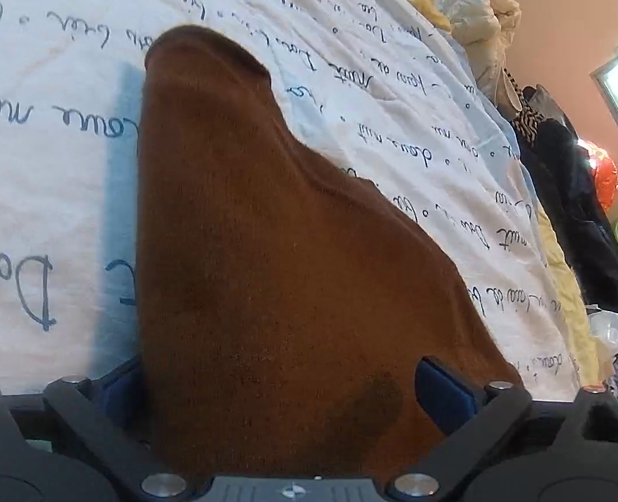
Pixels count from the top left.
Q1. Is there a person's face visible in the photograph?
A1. No, there is not.

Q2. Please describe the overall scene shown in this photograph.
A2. A piece of brown fabric lies on a pale sheet printed with dark handwriting-style text, with the gripper visible along the bottom edge. Dark and pale fabrics and other items are gathered at the right, beside a pinkish-orange wall.

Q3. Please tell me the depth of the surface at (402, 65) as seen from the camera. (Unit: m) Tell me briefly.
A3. Its depth is about 0.445 m.

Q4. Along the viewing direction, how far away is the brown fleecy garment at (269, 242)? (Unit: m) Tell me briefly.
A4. Approximately 0.147 m.

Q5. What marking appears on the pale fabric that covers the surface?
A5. The pale fabric is marked with dark, cursive-style lettering.

